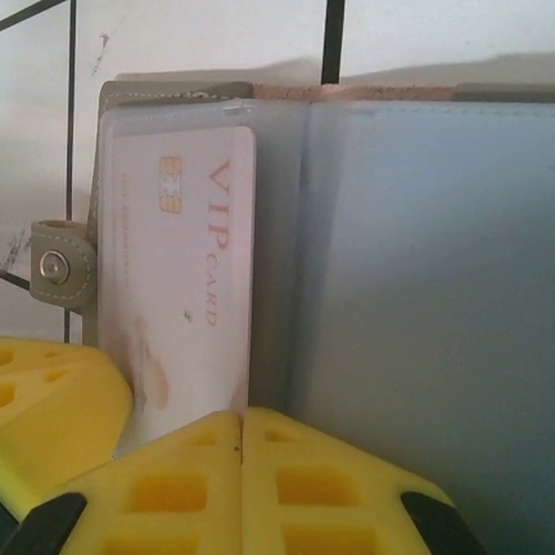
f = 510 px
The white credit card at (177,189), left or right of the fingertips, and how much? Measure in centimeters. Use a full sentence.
The arm's lateral step to align the jaws with the white credit card at (177,189) is 1.2cm to the left.
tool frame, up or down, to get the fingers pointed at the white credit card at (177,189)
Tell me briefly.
The gripper should go up.
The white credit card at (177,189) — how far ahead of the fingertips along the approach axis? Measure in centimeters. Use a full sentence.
The forward offset of the white credit card at (177,189) from the gripper's fingertips along the gripper's axis is 2.6cm.
